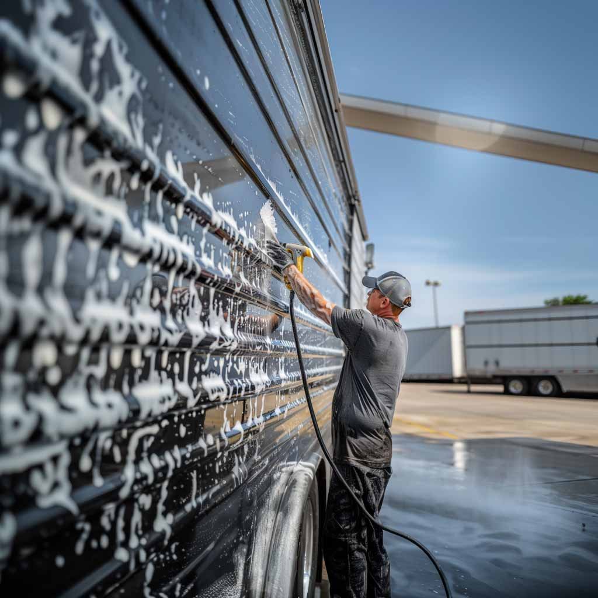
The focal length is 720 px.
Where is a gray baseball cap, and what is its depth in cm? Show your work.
Location: (391, 288)
Edges: (364, 276), (410, 296)
Apparent span = sqrt((410 - 364)**2 + (296 - 276)**2) = 50 px
Actual span ~ 25.0 cm
Distance = focal length * actual span / apparent span = 720 * 25.0 / 50 = 360.0 cm
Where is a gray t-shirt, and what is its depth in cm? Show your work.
Location: (367, 385)
Edges: (363, 463), (370, 314)
Apparent span = sqrt((370 - 363)**2 + (463 - 314)**2) = 149 px
Actual span ~ 70.6 cm
Distance = focal length * actual span / apparent span = 720 * 70.6 / 149 = 341.2 cm
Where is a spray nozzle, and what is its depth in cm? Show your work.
Location: (296, 257)
Edges: (290, 290), (299, 244)
Apparent span = sqrt((299 - 290)**2 + (290 - 244)**2) = 47 px
Actual span ~ 18.8 cm
Distance = focal length * actual span / apparent span = 720 * 18.8 / 47 = 288.0 cm
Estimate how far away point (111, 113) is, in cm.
169.3
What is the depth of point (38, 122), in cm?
156.5
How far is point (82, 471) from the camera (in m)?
1.66
